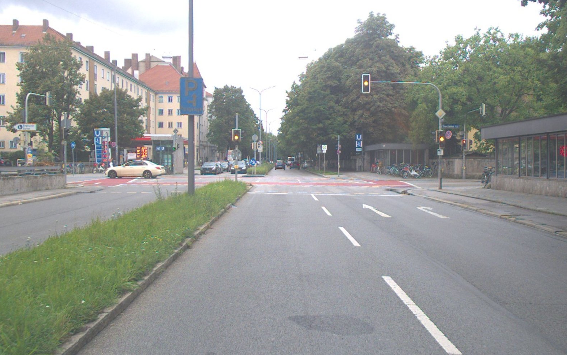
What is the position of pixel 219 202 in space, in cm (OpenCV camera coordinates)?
(-180, 66, 1636)

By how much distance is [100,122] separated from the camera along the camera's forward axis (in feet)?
243

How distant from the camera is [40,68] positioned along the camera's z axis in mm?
61363

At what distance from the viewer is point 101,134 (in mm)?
65138

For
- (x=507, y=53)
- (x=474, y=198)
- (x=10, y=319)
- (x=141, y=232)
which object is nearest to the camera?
(x=10, y=319)

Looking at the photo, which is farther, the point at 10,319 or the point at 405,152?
the point at 405,152

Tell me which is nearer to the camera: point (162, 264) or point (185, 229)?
point (162, 264)

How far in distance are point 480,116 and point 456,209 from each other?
34.9 meters

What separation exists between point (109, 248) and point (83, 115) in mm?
72815

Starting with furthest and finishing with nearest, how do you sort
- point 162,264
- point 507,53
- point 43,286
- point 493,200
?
point 507,53, point 493,200, point 162,264, point 43,286

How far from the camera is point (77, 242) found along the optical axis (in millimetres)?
7697

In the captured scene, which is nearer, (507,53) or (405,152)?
(507,53)

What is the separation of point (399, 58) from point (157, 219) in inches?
2690

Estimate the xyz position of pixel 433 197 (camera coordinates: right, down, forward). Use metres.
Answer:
(6.42, 0.83, 24.78)

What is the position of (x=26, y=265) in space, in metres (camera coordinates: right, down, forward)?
(-2.44, 0.80, 5.60)

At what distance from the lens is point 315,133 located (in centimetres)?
7121

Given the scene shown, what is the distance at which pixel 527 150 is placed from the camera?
1161 inches

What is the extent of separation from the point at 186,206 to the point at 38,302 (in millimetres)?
7513

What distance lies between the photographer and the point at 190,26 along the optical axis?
54.4 ft

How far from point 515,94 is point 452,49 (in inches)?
262

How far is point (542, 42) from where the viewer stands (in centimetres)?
2778

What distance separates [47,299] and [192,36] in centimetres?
1263

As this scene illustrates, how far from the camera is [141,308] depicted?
19.9 feet
